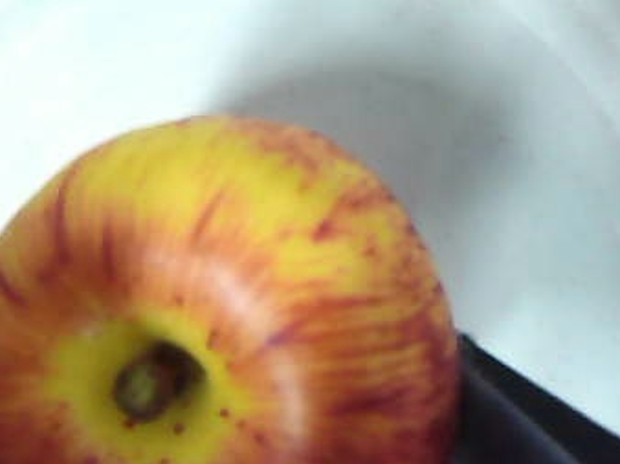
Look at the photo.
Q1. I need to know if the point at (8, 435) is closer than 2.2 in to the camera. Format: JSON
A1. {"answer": false}

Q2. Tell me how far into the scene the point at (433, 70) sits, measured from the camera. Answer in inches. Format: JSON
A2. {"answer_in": 6.2}

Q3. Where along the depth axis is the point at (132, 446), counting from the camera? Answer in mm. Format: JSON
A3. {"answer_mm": 94}

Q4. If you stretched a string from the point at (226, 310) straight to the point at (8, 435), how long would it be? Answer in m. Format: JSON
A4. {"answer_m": 0.030}

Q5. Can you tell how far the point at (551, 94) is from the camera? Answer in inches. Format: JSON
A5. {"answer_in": 5.9}

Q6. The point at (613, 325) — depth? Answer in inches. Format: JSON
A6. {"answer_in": 6.3}

